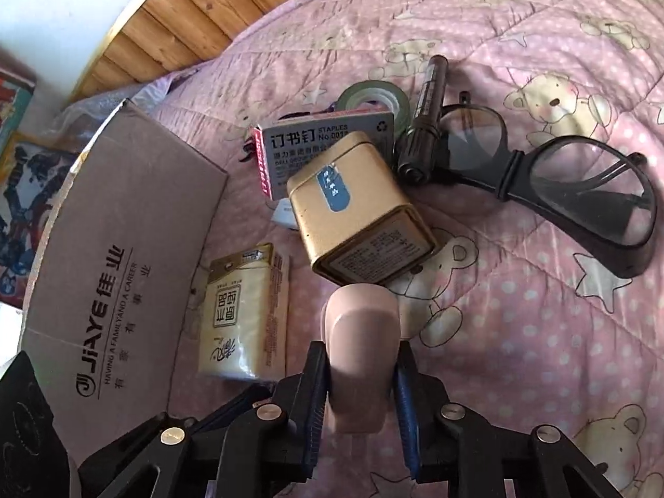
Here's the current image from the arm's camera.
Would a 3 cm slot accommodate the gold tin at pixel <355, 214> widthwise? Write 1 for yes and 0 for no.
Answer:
0
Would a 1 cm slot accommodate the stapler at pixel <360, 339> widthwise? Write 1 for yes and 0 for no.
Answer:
0
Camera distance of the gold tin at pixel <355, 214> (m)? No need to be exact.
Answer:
0.12
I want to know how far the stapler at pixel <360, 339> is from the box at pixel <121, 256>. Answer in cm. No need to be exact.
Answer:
18
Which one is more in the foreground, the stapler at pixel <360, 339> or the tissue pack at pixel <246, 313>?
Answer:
stapler
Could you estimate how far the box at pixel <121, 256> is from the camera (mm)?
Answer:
179
